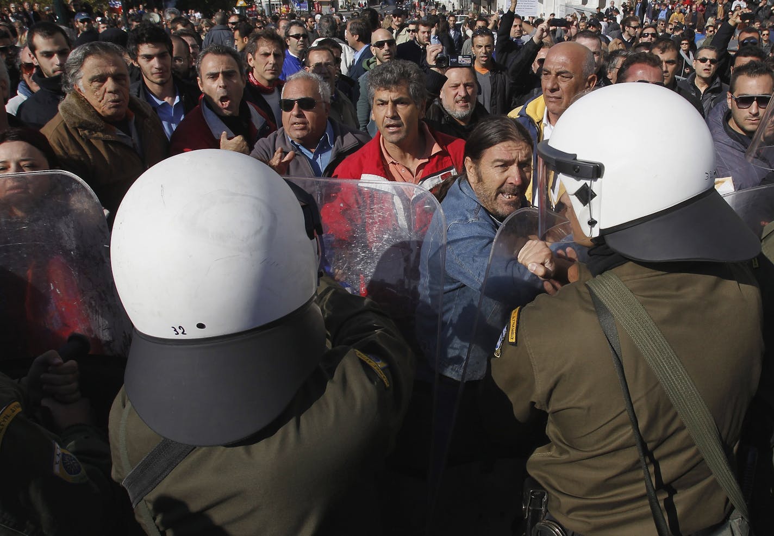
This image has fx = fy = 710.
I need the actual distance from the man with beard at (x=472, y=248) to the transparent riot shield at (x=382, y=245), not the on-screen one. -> About 0.19 m.
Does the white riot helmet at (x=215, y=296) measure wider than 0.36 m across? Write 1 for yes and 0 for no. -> 0
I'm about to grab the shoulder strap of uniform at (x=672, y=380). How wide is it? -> It measures about 0.04 m.
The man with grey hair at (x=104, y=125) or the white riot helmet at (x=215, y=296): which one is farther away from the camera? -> the man with grey hair
